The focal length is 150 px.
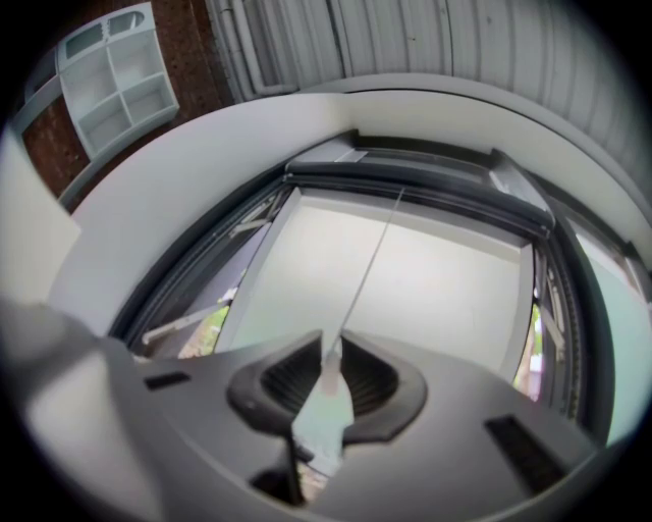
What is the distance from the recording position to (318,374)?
9.4cm

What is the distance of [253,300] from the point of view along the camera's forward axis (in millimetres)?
491

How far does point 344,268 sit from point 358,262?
0.134 ft

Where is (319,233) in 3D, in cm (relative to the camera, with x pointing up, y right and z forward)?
(7.4, -3.1, 49.8)

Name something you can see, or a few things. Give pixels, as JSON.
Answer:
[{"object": "cord", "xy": [372, 261]}]

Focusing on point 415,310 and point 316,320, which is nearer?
point 415,310

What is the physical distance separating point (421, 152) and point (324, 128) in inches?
23.76

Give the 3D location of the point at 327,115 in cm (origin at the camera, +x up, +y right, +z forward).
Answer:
(77.2, -0.8, 66.6)

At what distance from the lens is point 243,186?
44.1 centimetres

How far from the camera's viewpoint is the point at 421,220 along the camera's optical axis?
39.9 cm

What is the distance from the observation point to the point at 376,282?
0.387m

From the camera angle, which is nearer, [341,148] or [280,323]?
[280,323]

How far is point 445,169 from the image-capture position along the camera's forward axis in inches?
27.76

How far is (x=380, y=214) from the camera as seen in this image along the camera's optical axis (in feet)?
1.482

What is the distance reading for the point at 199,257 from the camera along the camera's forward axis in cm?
32.8

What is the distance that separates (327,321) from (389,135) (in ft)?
3.731

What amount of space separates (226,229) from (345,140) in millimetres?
883

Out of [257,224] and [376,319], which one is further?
[257,224]
